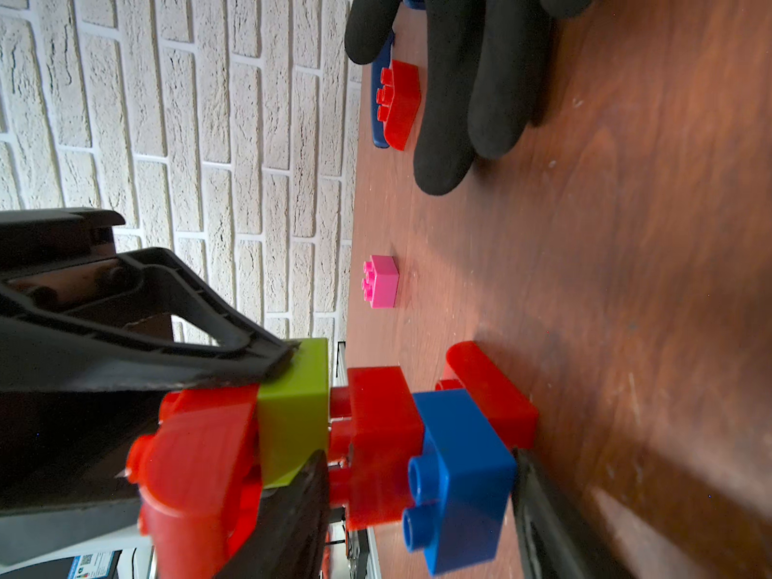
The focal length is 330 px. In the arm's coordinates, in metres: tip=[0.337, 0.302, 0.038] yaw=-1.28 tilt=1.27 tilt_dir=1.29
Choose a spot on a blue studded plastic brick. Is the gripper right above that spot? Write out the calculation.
Blue studded plastic brick: pixel (461, 475)
Spot straight below the gripper: (426, 469)
Error right in the picture ≈ 0.020 m
Error up in the picture ≈ 0.007 m
Picture right, in the arm's axes = (cos(yaw), sin(yaw)) = (cos(-1.28), sin(-1.28)) = (0.287, -0.958)
Picture up, in the arm's axes = (-sin(yaw), cos(yaw)) = (0.958, 0.287)
Move = error right × picture right + error up × picture up = 0.020 × (0.287, -0.958) + 0.007 × (0.958, 0.287) = (0.012, -0.017) m
Goal = tip + move = (0.337, 0.302) + (0.012, -0.017) = (0.349, 0.285) m
Distance to move = √(0.012² + (-0.017)²) = 0.021 m
Lined up (within 0.02 m)? 0.021 ≥ 0.02, so no
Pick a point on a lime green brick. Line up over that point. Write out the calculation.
Lime green brick: pixel (291, 396)
Spot straight below the gripper: (426, 469)
Error right in the picture ≈ -0.013 m
Error up in the picture ≈ 0.019 m
Picture right, in the arm's axes = (cos(yaw), sin(yaw)) = (cos(-1.28), sin(-1.28)) = (0.287, -0.958)
Picture up, in the arm's axes = (-sin(yaw), cos(yaw)) = (0.958, 0.287)
Move = error right × picture right + error up × picture up = -0.013 × (0.287, -0.958) + 0.019 × (0.958, 0.287) = (0.014, 0.018) m
Goal = tip + move = (0.337, 0.302) + (0.014, 0.018) = (0.351, 0.320) m
Distance to move = √(0.014² + 0.018²) = 0.023 m
Lined up already (within 0.02 m)? 0.023 ≥ 0.02, so no
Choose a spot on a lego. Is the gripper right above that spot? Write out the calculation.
Lego: pixel (381, 274)
Spot straight below the gripper: (426, 469)
Error right in the picture ≈ -0.157 m
Error up in the picture ≈ 0.070 m
Picture right, in the arm's axes = (cos(yaw), sin(yaw)) = (cos(-1.28), sin(-1.28)) = (0.287, -0.958)
Picture up, in the arm's axes = (-sin(yaw), cos(yaw)) = (0.958, 0.287)
Move = error right × picture right + error up × picture up = -0.157 × (0.287, -0.958) + 0.070 × (0.958, 0.287) = (0.022, 0.170) m
Goal = tip + move = (0.337, 0.302) + (0.022, 0.170) = (0.359, 0.472) m
Distance to move = √(0.022² + 0.170²) = 0.171 m
Lined up (within 0.02 m)? 0.171 ≥ 0.02, so no
